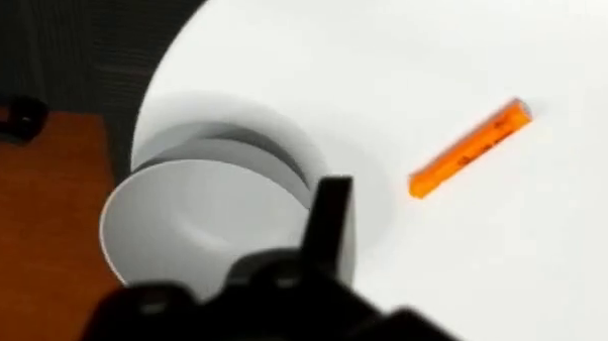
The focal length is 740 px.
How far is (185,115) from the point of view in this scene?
1.975 ft

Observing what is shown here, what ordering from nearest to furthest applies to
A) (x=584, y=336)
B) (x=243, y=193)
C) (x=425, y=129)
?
(x=425, y=129) < (x=243, y=193) < (x=584, y=336)

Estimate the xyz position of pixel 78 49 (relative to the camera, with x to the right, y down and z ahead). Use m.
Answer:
(-0.410, -0.225, 1.431)

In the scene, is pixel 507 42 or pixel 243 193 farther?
pixel 243 193

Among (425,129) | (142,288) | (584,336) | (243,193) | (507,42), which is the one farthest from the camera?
(584,336)

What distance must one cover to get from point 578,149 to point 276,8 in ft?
0.847

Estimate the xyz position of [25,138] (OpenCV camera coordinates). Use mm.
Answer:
(-513, -63, 1478)

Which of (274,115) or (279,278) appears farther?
(274,115)

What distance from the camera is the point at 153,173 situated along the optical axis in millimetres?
581

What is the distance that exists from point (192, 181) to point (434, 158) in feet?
0.658

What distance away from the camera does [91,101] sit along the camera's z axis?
148.9 centimetres

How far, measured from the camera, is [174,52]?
1.863ft

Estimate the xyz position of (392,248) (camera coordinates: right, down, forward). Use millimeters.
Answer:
(79, 69, 660)

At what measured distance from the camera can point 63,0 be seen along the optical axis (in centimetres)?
137.7

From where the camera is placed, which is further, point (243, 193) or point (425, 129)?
point (243, 193)

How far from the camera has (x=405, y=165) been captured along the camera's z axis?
0.601 m

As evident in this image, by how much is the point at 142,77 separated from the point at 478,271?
94.1cm

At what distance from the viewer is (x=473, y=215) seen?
621 mm

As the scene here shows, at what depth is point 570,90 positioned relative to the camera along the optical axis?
0.533 m

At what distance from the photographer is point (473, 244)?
641mm

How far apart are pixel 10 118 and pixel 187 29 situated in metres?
1.056

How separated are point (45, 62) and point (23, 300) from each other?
0.644 m

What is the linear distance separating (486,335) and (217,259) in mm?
264
